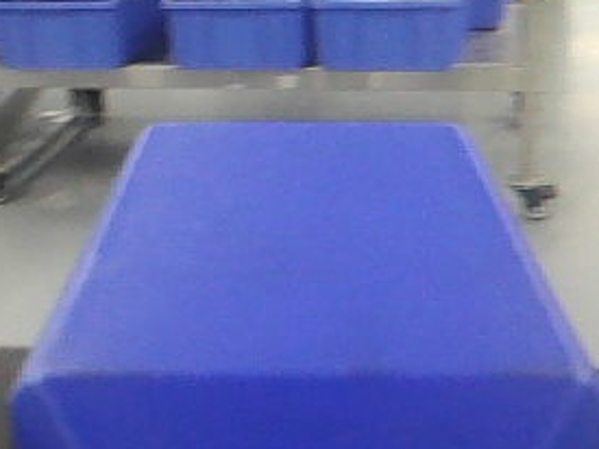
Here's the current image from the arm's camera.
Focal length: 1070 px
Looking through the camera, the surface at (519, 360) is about 3 inches away.
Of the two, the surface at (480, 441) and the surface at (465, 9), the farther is the surface at (465, 9).
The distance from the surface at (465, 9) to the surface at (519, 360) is 93 inches.
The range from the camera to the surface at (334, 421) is 3 inches.
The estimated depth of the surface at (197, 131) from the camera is 5 inches.
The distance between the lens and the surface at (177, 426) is 3 inches.
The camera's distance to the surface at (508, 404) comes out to 3 inches.
